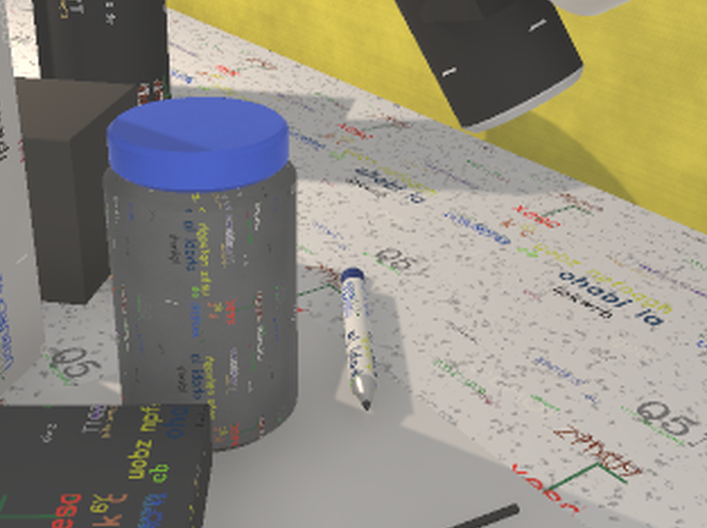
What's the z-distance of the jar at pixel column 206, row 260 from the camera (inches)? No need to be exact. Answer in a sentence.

The photo places the jar at pixel column 206, row 260 at a depth of 15 in.

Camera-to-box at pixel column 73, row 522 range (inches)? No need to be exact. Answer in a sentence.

The depth of the box at pixel column 73, row 522 is 13 in.

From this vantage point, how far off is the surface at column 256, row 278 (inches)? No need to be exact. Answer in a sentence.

From the viewpoint of this photo, the surface at column 256, row 278 is 15 in away.

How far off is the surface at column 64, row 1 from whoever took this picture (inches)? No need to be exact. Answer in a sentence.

The surface at column 64, row 1 appears at a camera distance of 25 in.

